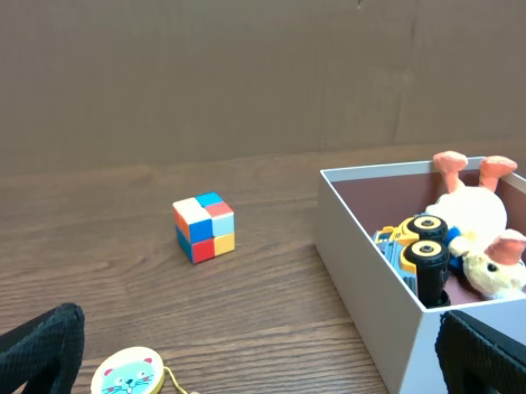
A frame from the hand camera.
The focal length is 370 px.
If this picture were projected onto a screen, which side would the plush duck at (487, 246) be on for the audience in front: right or left? -> Right.
If a scanner read the photo column by column starting from the left, which would it reach first: the cube at (203, 213) or the plush duck? -> The cube.
Turned upside down, would this picture show the cube at (203, 213) on the gripper's right? -> Yes.
